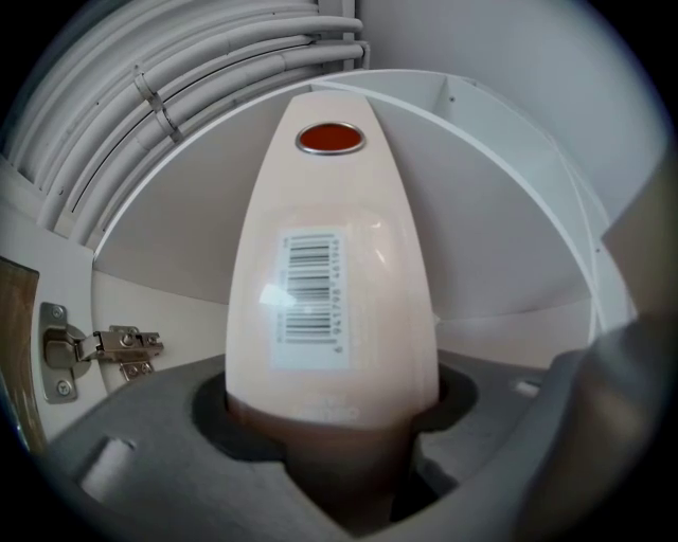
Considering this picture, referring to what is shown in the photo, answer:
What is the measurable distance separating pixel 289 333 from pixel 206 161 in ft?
0.544

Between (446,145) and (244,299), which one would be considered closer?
(244,299)

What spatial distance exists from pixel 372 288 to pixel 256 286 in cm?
5.6

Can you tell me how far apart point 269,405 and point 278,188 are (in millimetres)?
120

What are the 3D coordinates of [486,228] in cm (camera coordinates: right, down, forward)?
(15.5, -4.3, 13.1)

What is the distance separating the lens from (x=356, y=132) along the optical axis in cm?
10.8

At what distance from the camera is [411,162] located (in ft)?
0.402

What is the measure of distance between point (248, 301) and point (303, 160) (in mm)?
101

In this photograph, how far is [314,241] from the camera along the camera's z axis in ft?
0.263

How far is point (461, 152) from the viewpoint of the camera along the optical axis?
0.093m

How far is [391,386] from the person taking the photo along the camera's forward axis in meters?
0.057

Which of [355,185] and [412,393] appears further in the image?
[355,185]

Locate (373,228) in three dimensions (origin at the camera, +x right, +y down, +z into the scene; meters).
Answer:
(0.018, -0.022, 0.083)

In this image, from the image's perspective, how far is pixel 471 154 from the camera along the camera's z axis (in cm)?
8.7

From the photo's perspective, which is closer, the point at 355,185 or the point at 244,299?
the point at 244,299

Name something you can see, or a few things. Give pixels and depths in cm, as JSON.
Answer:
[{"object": "barcode label", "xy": [310, 285], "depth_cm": 7.3}]

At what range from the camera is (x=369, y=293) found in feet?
0.233

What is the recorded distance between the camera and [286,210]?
0.290 ft
